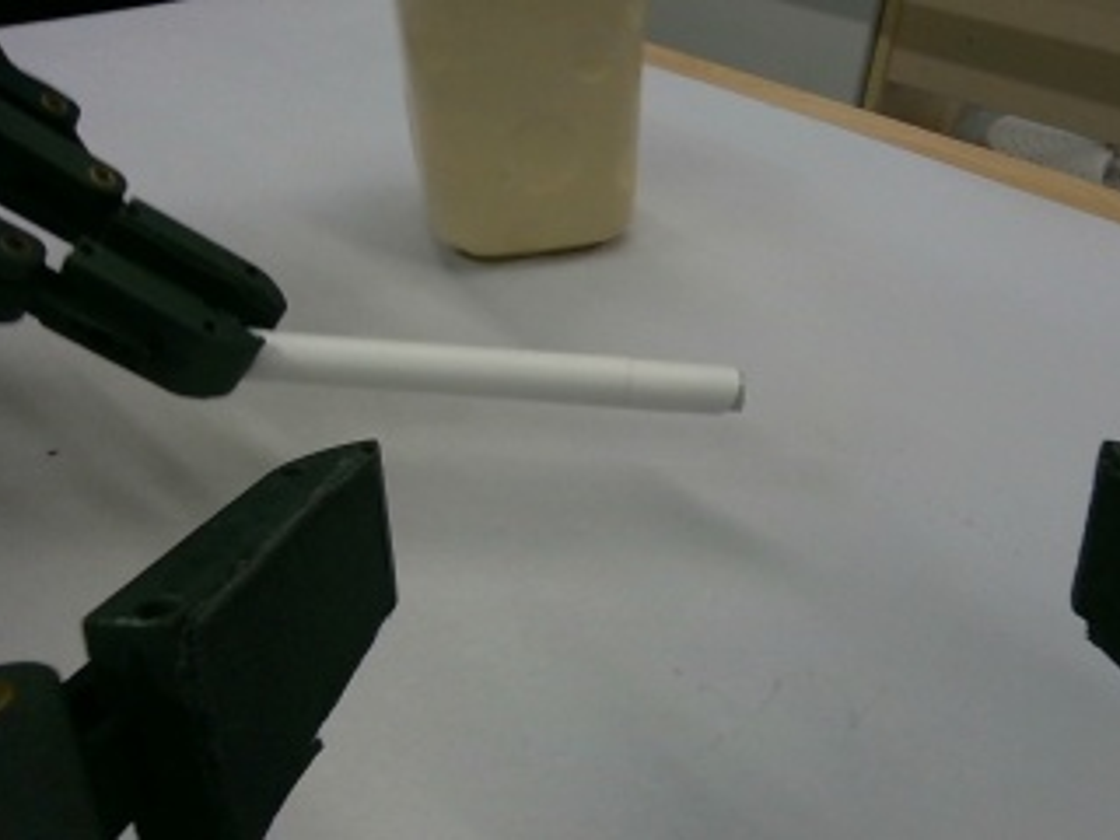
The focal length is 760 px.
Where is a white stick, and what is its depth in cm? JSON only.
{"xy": [554, 376], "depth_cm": 18.8}
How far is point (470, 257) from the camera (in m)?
0.304
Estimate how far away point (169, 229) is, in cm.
17.7
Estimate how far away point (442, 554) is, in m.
0.196
